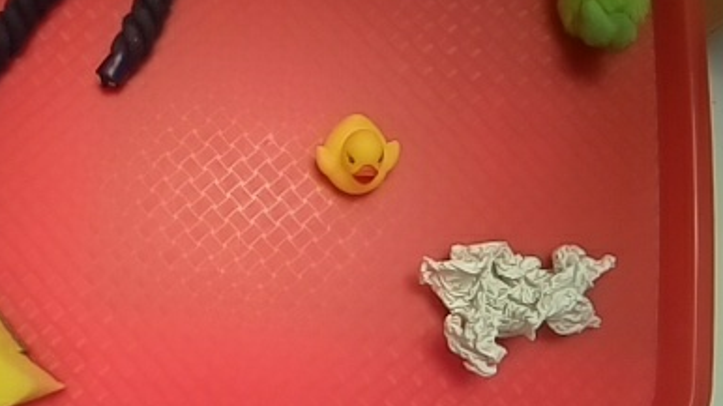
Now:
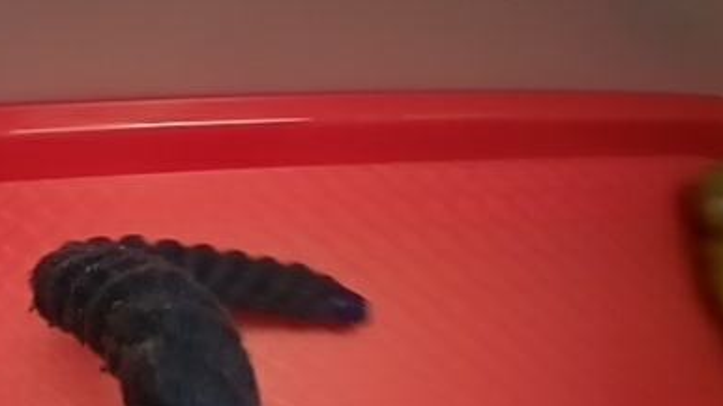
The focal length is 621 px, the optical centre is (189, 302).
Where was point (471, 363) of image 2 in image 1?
[353, 28]
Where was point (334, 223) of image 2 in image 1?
out of view
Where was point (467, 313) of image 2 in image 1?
out of view
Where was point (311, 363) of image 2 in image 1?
[243, 11]
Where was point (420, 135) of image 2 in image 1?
out of view
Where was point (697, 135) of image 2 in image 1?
out of view
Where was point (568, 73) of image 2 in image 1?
out of view
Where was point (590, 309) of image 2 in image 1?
[455, 10]
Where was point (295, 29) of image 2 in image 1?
out of view
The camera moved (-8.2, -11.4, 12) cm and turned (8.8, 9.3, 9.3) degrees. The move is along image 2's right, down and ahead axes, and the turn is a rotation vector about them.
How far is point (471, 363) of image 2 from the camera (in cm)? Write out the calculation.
Same point in image 1: (353, 28)
Lens distortion: small
Without the rotation = (353, 28) rotated by (-8.8, -9.3, -9.3) degrees = (208, 127)
Shift in x = 208 - 471 = -263 px
Pixels from centre = 208 - 189 = 19 px
Depth = (focal length * move right - pixels from centre * move ahead) / shift = (621 * (-8.2) - 19 * 12) / (-263) = (-5092.2 - 228) / (-263) = -5320.2 / (-263) = 20.2 cm
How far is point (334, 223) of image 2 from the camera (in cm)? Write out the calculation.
Same point in image 1: out of view, so can't triangulate
Depth ≈ 20.8 cm
